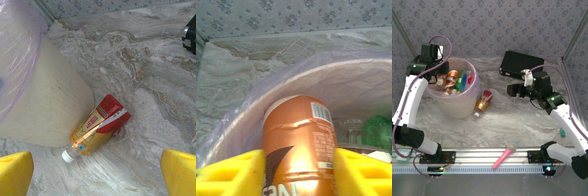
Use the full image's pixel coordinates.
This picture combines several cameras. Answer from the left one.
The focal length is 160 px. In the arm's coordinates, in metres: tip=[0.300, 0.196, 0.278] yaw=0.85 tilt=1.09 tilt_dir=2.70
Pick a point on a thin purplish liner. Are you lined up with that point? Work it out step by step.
Thin purplish liner: pixel (1, 61)
Where the gripper would land if lowered straight down: (165, 185)
Offset right in the picture ≈ -0.128 m
Offset up in the picture ≈ 0.130 m
Picture right, in the arm's axes = (cos(yaw), sin(yaw)) = (cos(0.85), sin(0.85)) = (0.660, 0.751)
Picture up, in the arm's axes = (-sin(yaw), cos(yaw)) = (-0.751, 0.660)
Move = offset right × picture right + offset up × picture up = -0.128 × (0.660, 0.751) + 0.130 × (-0.751, 0.660) = (-0.182, -0.010) m
Target = tip + move = (0.300, 0.196) + (-0.182, -0.010) = (0.118, 0.186) m
Distance to move = √((-0.182)² + (-0.010)²) = 0.182 m
Lined up (within 0.02 m)? 0.182 ≥ 0.02, so no
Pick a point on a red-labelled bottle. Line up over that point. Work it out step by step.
Red-labelled bottle: pixel (101, 124)
Where the gripper would land if lowered straight down: (165, 185)
Offset right in the picture ≈ -0.092 m
Offset up in the picture ≈ 0.114 m
Picture right, in the arm's axes = (cos(yaw), sin(yaw)) = (cos(0.85), sin(0.85)) = (0.660, 0.751)
Picture up, in the arm's axes = (-sin(yaw), cos(yaw)) = (-0.751, 0.660)
Move = offset right × picture right + offset up × picture up = -0.092 × (0.660, 0.751) + 0.114 × (-0.751, 0.660) = (-0.146, 0.006) m
Target = tip + move = (0.300, 0.196) + (-0.146, 0.006) = (0.154, 0.202) m
Distance to move = √((-0.146)² + 0.006²) = 0.146 m
Lined up before the move (within 0.02 m)? 0.146 ≥ 0.02, so no
